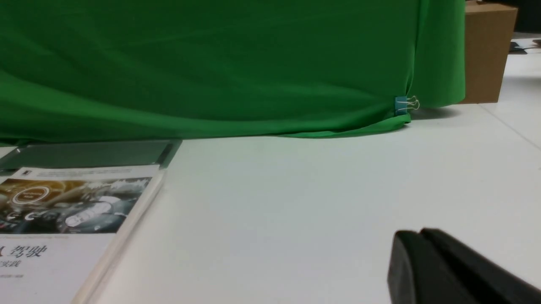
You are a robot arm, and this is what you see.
Checking: how far is the spot at pixel (488,91) from my camera right now? In centimetres, please. Reply in plain English.
Answer:
It's about 59.0 cm away.
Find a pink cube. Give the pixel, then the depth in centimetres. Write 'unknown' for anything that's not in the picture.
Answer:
unknown
Estimate how far from the lens the spot at pixel (461,207) is. In centimetres, please. Reply in plain English.
Answer:
Somewhere near 36.8 cm.
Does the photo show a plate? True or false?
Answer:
False
which is nearer, the spot at pixel (63,187) or the cardboard box
Reply in plain English. Write 'unknown' for anything that's not in the picture.
Answer:
Pretty sure it's the spot at pixel (63,187).
